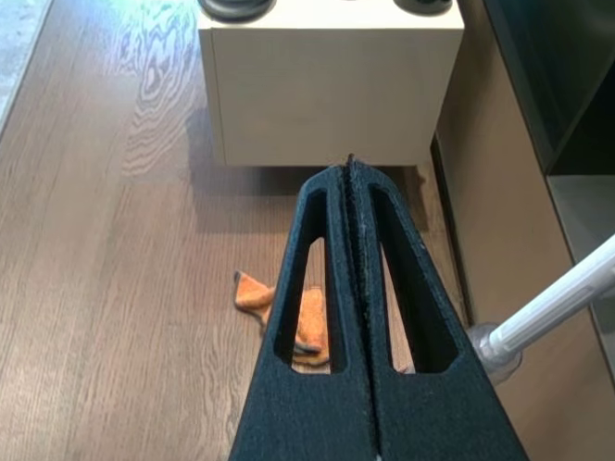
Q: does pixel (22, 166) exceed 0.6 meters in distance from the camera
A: yes
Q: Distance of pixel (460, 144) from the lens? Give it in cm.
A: about 103.3 centimeters
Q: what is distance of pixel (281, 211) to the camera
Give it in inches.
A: about 44.9 inches
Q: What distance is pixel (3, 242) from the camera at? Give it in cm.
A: about 107.1 centimeters
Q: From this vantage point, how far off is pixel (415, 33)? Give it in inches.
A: about 33.2 inches
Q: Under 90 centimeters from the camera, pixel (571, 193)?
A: yes
